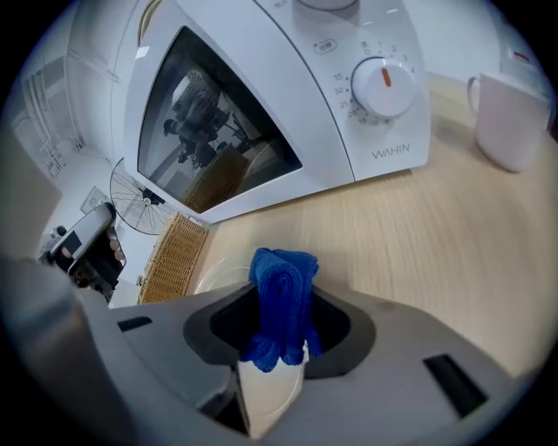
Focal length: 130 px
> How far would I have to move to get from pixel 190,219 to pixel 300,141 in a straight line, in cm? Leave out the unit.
35.7
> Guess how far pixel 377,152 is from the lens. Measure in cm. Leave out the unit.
9.3
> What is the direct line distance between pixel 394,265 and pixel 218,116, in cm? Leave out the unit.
19.8
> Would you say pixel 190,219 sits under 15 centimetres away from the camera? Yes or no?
no
